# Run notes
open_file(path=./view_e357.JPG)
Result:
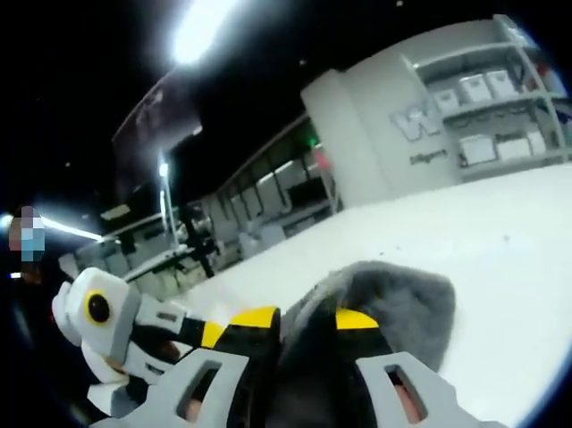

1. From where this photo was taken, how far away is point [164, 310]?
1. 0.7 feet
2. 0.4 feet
2
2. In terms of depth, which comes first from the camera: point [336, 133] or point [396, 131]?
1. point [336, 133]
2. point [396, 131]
2
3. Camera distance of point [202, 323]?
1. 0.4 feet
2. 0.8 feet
1
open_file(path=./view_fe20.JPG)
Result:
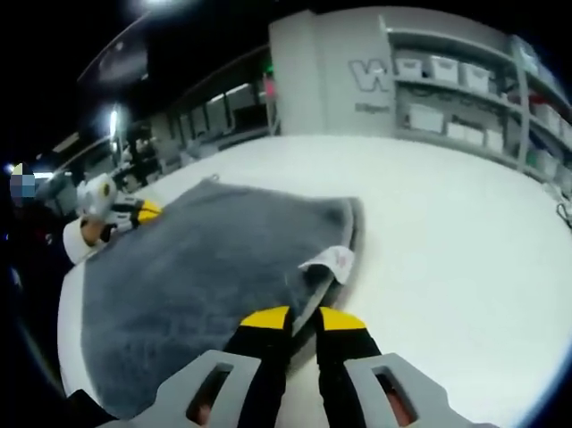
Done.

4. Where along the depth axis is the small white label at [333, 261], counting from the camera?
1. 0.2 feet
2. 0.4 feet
2
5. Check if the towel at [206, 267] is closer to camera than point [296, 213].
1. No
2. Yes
2
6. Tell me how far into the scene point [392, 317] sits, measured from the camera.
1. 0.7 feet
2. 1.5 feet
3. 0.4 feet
3
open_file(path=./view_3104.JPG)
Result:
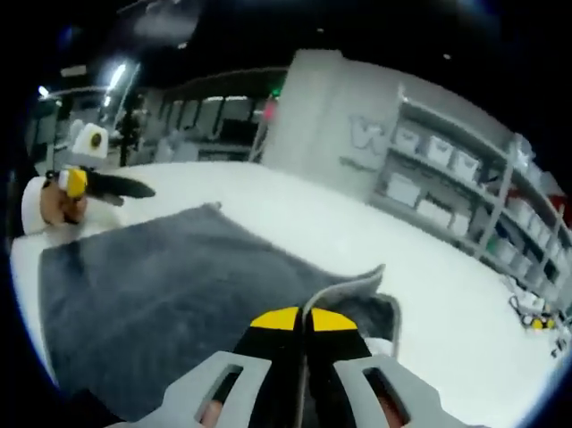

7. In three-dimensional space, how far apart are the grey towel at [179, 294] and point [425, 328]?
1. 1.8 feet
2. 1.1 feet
2
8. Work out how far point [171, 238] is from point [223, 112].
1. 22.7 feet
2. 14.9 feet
2
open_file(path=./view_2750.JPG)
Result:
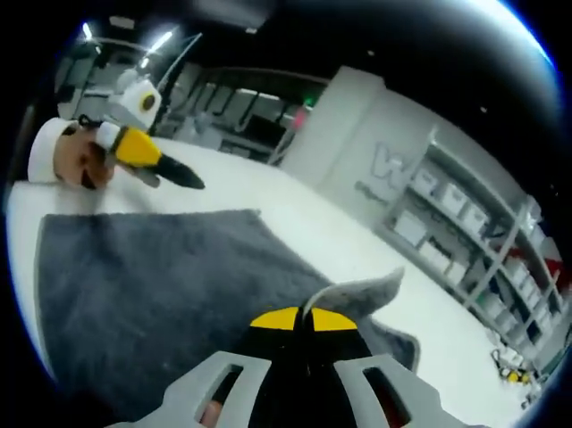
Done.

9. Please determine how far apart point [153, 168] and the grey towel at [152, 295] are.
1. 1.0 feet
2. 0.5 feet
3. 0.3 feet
2
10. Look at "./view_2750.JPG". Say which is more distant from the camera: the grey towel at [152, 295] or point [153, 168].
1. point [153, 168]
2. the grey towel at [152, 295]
1
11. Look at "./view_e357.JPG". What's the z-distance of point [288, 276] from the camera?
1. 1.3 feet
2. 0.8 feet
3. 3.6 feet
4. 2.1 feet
1
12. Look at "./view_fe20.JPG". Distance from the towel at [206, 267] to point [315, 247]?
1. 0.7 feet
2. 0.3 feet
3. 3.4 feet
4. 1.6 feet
2
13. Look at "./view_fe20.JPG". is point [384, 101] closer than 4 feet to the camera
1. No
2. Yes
1
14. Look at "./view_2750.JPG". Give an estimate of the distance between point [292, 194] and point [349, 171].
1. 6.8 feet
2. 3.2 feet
1
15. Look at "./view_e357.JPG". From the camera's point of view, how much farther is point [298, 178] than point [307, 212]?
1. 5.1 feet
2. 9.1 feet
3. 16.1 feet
1
